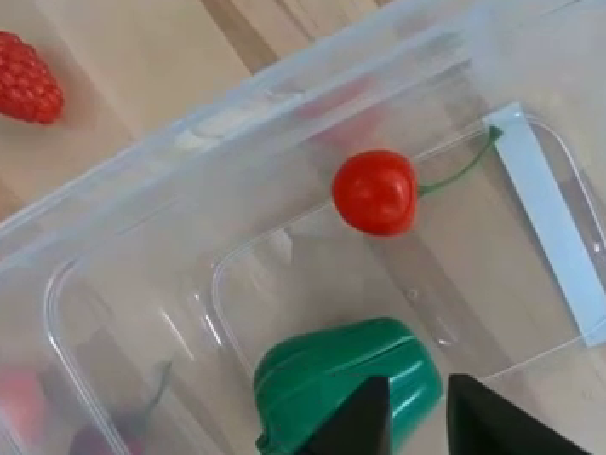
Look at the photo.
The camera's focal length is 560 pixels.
[request] How wide do my fingers need to spread to hold the red cherry in cm? Leave out the unit.
[reply] 2.5
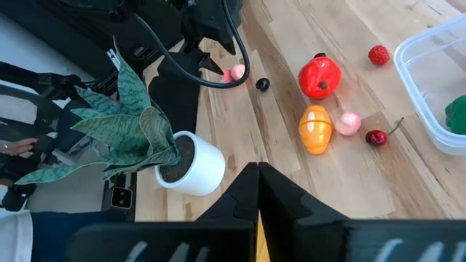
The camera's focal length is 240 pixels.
[request] How wide do my fingers need to spread to hold the strawberry in cm? Leave out the unit.
[reply] 2.9
